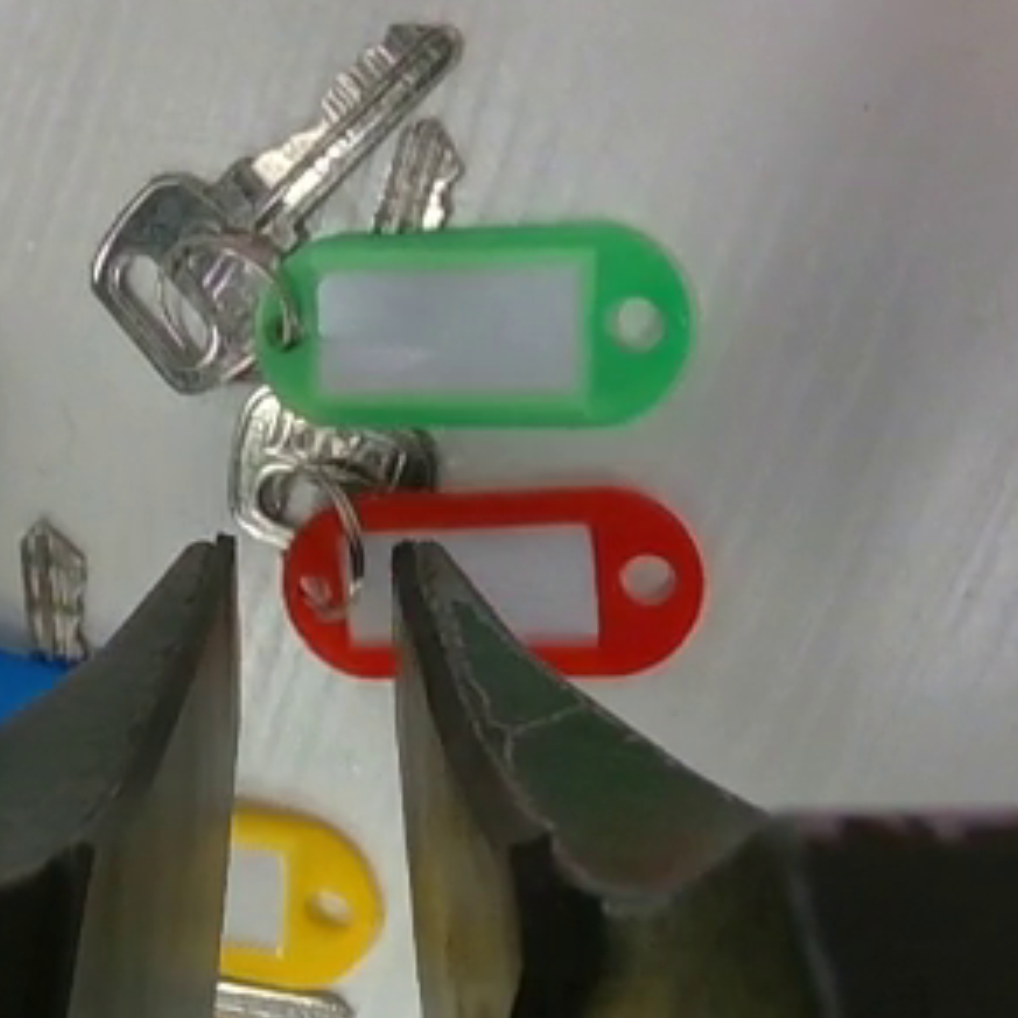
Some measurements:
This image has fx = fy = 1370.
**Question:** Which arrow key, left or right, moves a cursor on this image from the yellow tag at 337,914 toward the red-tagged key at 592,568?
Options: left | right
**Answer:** right

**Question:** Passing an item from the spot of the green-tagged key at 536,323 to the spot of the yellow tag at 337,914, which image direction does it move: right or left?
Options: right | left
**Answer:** left

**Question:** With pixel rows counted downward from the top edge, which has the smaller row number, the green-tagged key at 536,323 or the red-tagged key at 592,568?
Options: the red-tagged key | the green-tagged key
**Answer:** the green-tagged key

